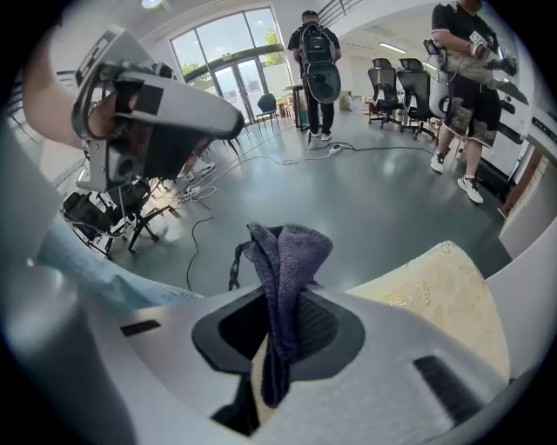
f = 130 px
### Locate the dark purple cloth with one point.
(x=283, y=260)

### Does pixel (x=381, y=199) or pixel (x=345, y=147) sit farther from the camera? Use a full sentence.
Depth comparison of pixel (x=381, y=199) and pixel (x=345, y=147): the farther is pixel (x=345, y=147).

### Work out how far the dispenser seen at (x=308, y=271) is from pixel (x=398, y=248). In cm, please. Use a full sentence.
No dispenser in view, so I can't say.

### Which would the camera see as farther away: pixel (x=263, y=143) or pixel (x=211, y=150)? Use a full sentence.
Between pixel (x=211, y=150) and pixel (x=263, y=143), the one that lies farther from the camera is pixel (x=211, y=150).

